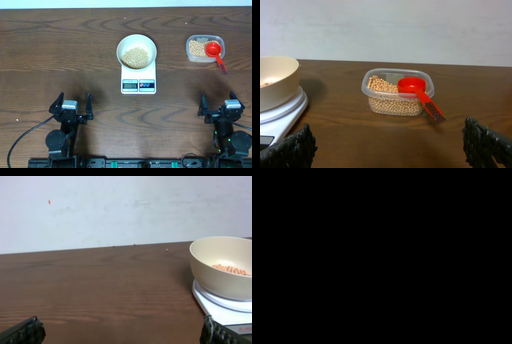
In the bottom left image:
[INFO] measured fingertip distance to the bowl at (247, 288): 24.5 cm
